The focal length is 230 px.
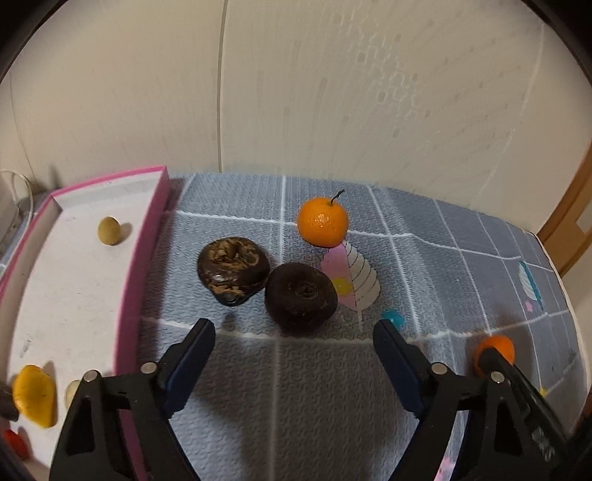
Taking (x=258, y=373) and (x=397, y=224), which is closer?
(x=258, y=373)

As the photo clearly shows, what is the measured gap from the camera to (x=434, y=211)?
251mm

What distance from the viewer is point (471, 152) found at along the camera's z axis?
0.215 m

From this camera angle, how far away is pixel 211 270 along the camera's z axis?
0.131 meters

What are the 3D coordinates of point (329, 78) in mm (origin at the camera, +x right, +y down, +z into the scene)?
(34, -172, 167)

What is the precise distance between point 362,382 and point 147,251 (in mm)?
176

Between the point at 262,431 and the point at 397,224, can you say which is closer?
the point at 262,431

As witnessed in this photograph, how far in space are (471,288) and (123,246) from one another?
0.333 metres

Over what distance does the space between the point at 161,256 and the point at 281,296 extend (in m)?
0.104

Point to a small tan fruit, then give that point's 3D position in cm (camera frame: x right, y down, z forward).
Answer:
(108, 230), at (-15.6, -2.3, 14.3)

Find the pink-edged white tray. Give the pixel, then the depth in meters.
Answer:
(141, 259), 0.134 meters

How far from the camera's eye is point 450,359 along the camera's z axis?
0.131 metres

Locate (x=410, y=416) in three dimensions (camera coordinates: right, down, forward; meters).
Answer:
(0.075, 0.103, 0.106)

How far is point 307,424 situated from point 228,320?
0.264 feet

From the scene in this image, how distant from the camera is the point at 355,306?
155mm

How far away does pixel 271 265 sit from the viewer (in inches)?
6.55

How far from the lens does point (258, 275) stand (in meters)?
0.140

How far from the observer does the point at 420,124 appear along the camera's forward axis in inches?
7.78

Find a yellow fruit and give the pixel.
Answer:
(34, 399)
